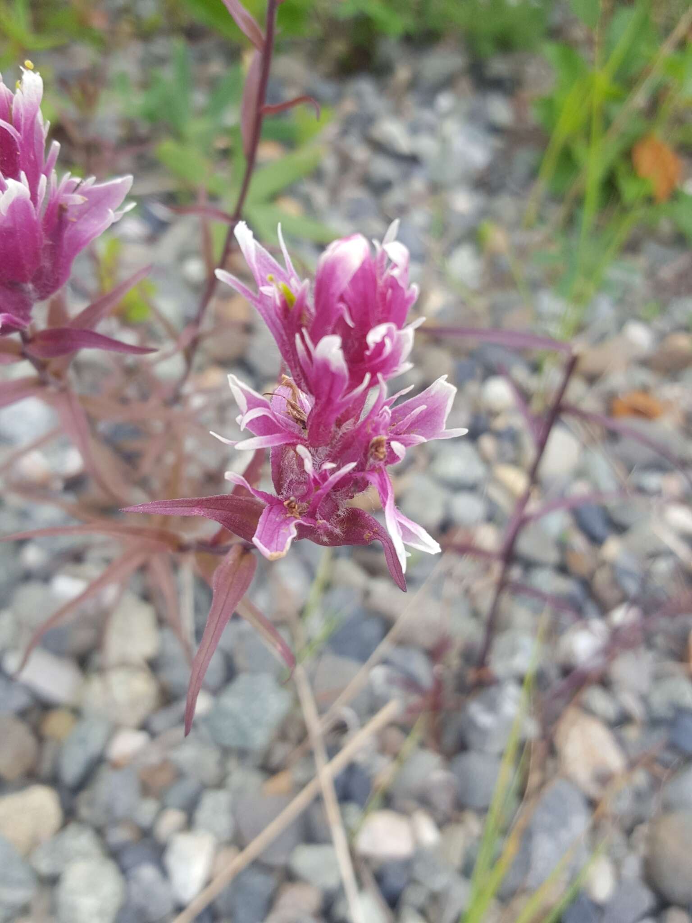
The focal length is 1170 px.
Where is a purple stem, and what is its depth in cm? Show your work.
Position in the image: (520, 513)
Opposite edges: (478, 665), (572, 353)
Apparent size = sqrt((572 - 478)**2 + (665 - 353)**2) = 326 px
Real size ~ 7.8 cm
Depth = focal length * real size / apparent size = 1170 * 7.8 / 326 = 28.0 cm
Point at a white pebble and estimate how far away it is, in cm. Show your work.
Position in the image: (189, 863)
Opposite edges: (181, 902), (196, 832)
Apparent size = sqrt((196 - 181)**2 + (902 - 832)**2) = 72 px
Real size ~ 1.8 cm
Depth = focal length * real size / apparent size = 1170 * 1.8 / 72 = 29.2 cm
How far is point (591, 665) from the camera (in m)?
0.32
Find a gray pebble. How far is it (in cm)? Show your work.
Position in the image: (248, 713)
Opposite edges: (216, 742), (279, 685)
Apparent size = sqrt((279 - 216)**2 + (742 - 685)**2) = 85 px
Real size ~ 2.2 cm
Depth = focal length * real size / apparent size = 1170 * 2.2 / 85 = 30.3 cm
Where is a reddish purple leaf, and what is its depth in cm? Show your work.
Position in the image: (219, 616)
Opposite edges: (185, 732), (243, 549)
Apparent size = sqrt((243 - 185)**2 + (732 - 549)**2) = 192 px
Real size ~ 3.4 cm
Depth = focal length * real size / apparent size = 1170 * 3.4 / 192 = 20.7 cm
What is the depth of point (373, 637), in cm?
32.4
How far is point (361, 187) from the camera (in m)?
0.43
